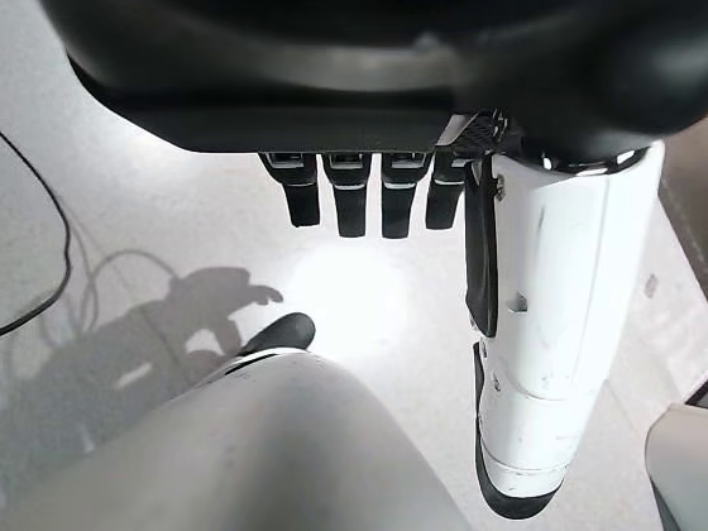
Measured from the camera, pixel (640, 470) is 80.8 cm away.
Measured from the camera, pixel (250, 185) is 75.7 cm away.
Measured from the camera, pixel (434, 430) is 76.5 cm away.
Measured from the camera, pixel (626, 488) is 80.2 cm away.
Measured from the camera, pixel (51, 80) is 72.9 cm away.
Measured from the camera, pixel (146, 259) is 72.7 cm away.
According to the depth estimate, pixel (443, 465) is 76.2 cm from the camera.
